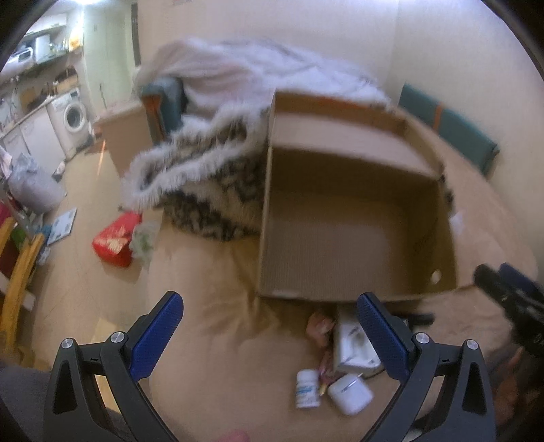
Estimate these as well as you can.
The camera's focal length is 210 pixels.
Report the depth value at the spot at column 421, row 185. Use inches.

11.0

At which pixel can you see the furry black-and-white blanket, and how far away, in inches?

column 204, row 184, 12.2 inches

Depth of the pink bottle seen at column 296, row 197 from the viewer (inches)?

Not found.

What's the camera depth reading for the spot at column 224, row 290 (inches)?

11.0

